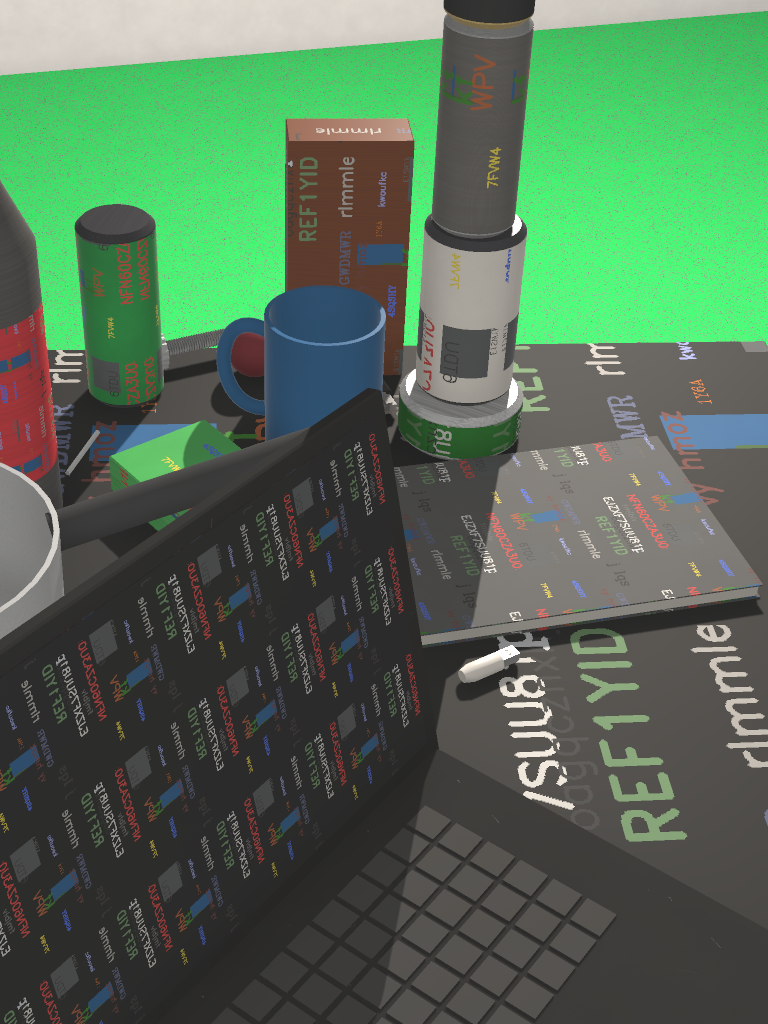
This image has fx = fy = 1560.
**Please tell me the depth of the spot at 118,1016 as seen from the camera. Reply in plain English.**
About 26.0 in from the camera.

**From the spot at 530,335, how far is the can at 469,313? Reply in plain English.**
About 80.5 in, straight-line.

**At what distance from the camera does the spot at 202,627 appear? Reply in plain English.**
Somewhere near 25.8 in.

**How much distance separates the camera from the spot at 555,33? Reply in plain English.**
It's roughly 172.2 in from the lens.

**Between the can at 469,313 and the spot at 382,544, what's closest to the camera? Reply in plain English.**
I'd say the spot at 382,544.

**What's the depth to the spot at 209,229? Reply in plain English.**
Close to 131.0 in.

**How far off is the spot at 530,335 from whoever took this picture? Reply in plain English.**
119.0 in from the camera.

